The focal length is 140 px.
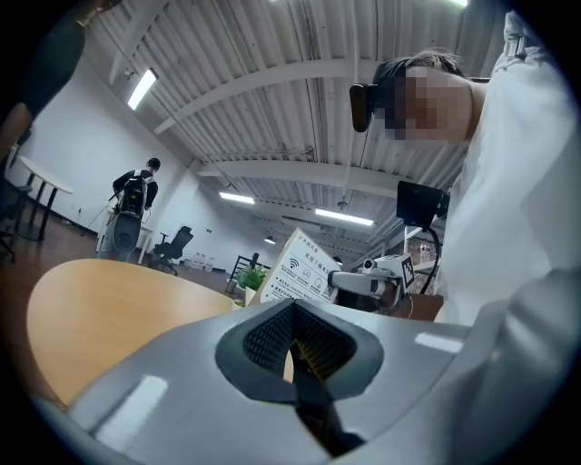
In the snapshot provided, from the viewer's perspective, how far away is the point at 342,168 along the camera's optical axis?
2.210 meters

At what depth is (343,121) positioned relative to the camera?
1.522 m

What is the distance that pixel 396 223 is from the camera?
2815 mm

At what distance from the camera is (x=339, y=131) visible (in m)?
1.687

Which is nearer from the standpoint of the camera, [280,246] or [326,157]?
[326,157]

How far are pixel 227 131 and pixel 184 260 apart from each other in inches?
154.93

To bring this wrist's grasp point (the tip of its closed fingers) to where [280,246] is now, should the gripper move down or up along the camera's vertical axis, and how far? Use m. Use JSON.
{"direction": "down", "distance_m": 0.544}

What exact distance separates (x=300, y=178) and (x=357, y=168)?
102.9 centimetres

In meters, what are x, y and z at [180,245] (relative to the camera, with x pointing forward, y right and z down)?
(2.739, -2.651, 0.362)

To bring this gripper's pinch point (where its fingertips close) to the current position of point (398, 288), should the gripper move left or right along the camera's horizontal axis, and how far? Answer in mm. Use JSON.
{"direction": "right", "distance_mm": 173}

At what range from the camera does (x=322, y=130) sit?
1774 mm

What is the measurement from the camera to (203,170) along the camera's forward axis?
3.341m

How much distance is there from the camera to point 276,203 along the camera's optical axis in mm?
4528

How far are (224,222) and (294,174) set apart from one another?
12.536 feet

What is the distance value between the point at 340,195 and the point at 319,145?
140.9 cm

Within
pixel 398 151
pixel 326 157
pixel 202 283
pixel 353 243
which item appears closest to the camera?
pixel 398 151

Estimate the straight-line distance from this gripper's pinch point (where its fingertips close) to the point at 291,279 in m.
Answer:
0.055

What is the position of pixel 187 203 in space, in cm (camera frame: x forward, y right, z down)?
(340.0, -302.4, -78.2)

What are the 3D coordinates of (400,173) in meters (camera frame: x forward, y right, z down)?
(1.876, 1.886, -0.992)

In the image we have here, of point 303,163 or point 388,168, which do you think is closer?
point 388,168

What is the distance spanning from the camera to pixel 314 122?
1.650 meters

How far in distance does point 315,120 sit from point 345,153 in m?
0.748

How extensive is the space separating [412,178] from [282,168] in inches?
95.58

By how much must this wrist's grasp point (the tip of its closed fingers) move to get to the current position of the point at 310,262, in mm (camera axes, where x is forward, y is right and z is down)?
(71, 19, -9)

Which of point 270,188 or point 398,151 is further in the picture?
point 270,188

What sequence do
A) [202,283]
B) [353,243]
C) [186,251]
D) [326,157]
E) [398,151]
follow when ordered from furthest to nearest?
[353,243] → [186,251] → [202,283] → [326,157] → [398,151]

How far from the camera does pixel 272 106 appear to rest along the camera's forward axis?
5.222ft
